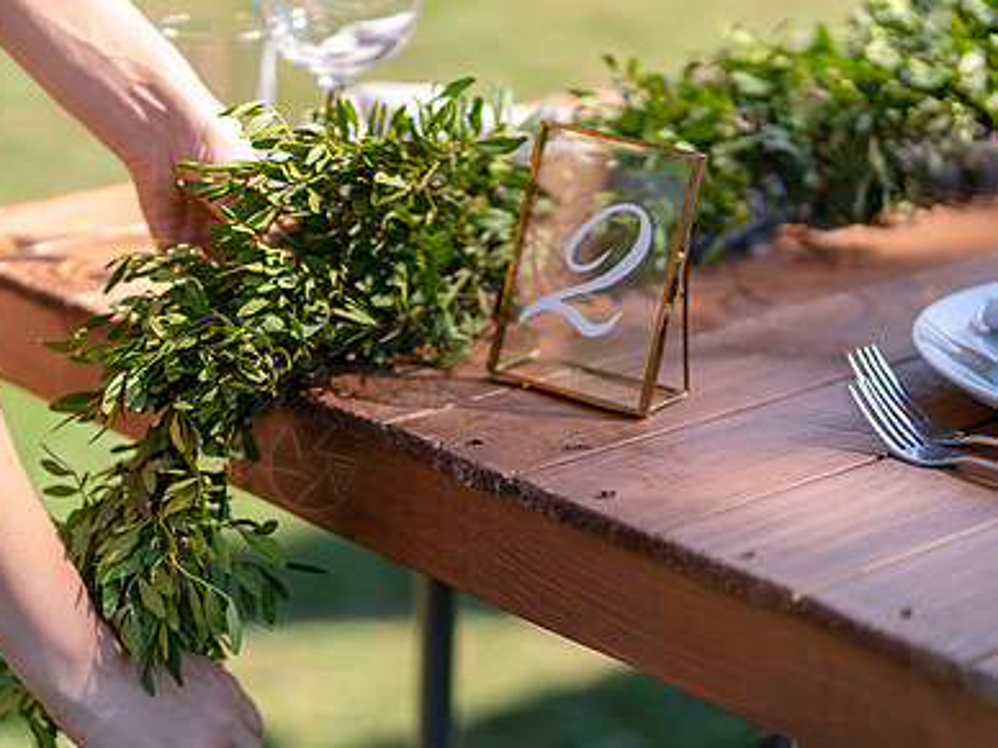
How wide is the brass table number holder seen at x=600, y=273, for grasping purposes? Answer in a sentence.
Edge to edge, the brass table number holder seen at x=600, y=273 spans 10.6 centimetres.

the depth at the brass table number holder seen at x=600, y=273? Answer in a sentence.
From where the picture was taken, the brass table number holder seen at x=600, y=273 is about 132.1 centimetres away.

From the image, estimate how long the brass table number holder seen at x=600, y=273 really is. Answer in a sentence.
The physical length of the brass table number holder seen at x=600, y=273 comes to roughly 16.5 centimetres.

